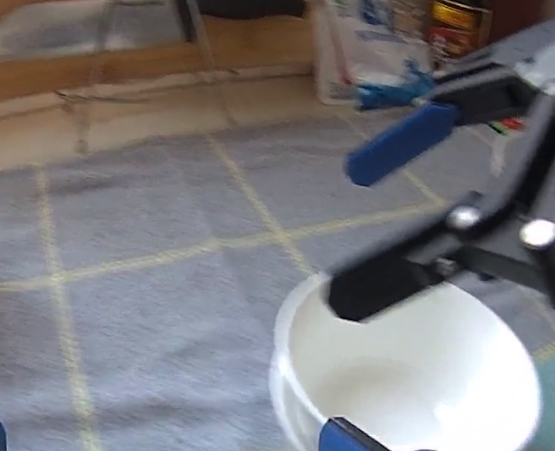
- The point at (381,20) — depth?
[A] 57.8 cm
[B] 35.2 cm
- A
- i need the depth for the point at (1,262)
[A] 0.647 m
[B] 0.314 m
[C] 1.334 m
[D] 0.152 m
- B
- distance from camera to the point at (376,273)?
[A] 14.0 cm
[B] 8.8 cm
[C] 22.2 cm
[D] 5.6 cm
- A
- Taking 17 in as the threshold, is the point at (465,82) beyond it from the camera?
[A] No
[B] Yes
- A
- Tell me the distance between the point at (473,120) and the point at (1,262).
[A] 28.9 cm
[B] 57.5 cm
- A
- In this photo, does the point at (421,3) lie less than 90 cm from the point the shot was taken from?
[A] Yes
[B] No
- A
